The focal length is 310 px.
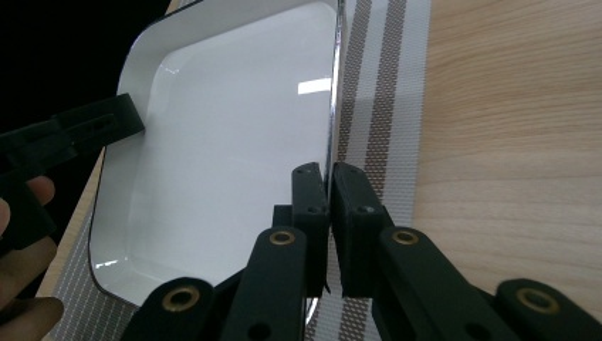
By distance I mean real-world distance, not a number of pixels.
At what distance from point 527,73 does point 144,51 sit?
0.206 m

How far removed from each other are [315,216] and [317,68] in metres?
0.098

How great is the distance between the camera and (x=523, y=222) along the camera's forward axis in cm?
11.4

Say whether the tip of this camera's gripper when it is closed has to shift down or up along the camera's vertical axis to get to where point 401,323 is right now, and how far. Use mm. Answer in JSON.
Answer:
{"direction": "down", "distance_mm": 25}

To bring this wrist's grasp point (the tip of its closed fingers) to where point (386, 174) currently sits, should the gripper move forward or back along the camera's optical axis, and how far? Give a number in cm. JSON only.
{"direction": "forward", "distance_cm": 3.8}

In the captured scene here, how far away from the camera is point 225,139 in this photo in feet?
0.546

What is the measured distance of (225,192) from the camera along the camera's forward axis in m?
0.151

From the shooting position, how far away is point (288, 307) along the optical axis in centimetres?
5.1

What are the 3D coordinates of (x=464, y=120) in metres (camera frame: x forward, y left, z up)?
(0.140, -0.075, 0.023)

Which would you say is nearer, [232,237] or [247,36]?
[232,237]

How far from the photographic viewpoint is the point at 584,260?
102mm

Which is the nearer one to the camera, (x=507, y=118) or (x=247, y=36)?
(x=507, y=118)

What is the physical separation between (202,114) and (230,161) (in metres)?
0.038

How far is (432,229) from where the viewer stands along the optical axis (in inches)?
5.11

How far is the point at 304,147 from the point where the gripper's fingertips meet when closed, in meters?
0.035

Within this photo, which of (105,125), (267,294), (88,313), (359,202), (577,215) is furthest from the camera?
(88,313)

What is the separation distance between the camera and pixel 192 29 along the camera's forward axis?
180mm

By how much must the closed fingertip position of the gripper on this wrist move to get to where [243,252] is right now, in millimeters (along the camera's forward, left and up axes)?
(20, 33, -29)

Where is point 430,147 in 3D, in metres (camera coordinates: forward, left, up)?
(0.144, -0.061, 0.011)

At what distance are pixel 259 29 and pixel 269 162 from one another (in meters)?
0.080

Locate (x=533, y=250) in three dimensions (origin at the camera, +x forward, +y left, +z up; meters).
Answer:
(0.110, -0.083, -0.029)

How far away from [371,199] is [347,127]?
9.7cm

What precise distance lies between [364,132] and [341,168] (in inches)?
2.81

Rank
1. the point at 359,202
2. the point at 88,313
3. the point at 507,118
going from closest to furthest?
the point at 359,202 < the point at 507,118 < the point at 88,313

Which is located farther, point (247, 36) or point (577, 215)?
point (247, 36)

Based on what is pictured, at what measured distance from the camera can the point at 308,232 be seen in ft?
0.251

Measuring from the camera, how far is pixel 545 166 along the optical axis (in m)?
0.117
